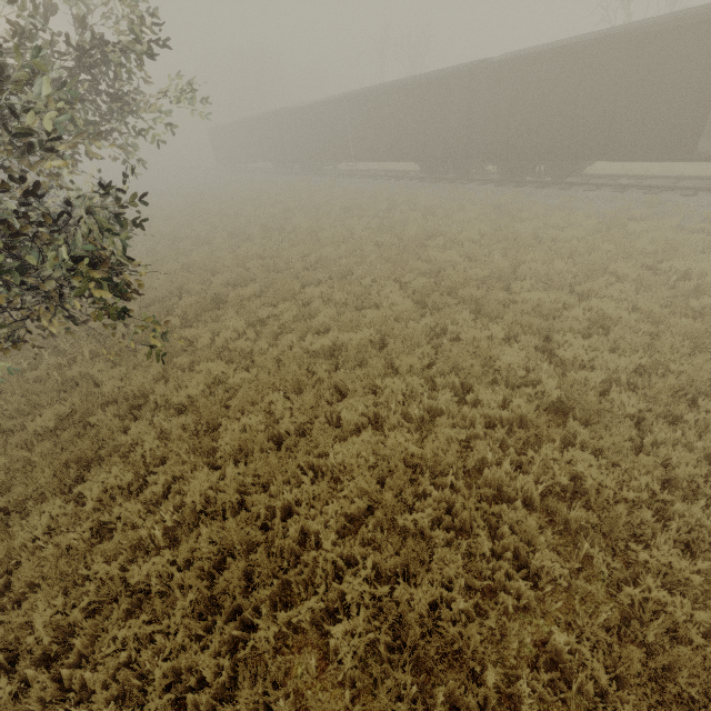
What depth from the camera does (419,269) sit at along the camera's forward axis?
35.6 feet

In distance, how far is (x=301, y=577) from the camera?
14.0 feet

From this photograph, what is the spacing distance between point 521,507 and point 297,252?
1220 centimetres

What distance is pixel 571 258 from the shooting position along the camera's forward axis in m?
10.0

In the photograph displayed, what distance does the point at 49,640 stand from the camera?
3.93m

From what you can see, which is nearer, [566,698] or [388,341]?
[566,698]

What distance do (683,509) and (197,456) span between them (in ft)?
22.0

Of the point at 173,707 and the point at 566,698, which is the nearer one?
the point at 566,698

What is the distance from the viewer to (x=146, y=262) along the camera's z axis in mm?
15523

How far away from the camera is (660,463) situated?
15.7 feet

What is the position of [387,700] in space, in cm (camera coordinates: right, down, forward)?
(28, 301, 310)

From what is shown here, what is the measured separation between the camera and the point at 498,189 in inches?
663

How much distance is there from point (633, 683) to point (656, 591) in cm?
78

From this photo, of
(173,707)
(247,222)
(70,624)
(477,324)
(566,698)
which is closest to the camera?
(566,698)

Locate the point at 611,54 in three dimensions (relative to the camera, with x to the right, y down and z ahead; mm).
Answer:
(8413, -9873, 11680)

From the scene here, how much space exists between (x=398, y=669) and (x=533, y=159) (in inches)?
694

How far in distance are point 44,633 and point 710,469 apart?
837 centimetres

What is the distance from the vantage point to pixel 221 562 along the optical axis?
471 cm

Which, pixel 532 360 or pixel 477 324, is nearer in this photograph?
pixel 532 360

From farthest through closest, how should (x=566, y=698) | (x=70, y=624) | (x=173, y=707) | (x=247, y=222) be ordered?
(x=247, y=222) > (x=70, y=624) > (x=173, y=707) > (x=566, y=698)

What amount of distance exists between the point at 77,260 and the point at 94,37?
5251 millimetres

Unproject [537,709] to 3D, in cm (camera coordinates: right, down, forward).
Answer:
(153, 297, 299)

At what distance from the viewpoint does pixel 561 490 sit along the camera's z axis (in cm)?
488
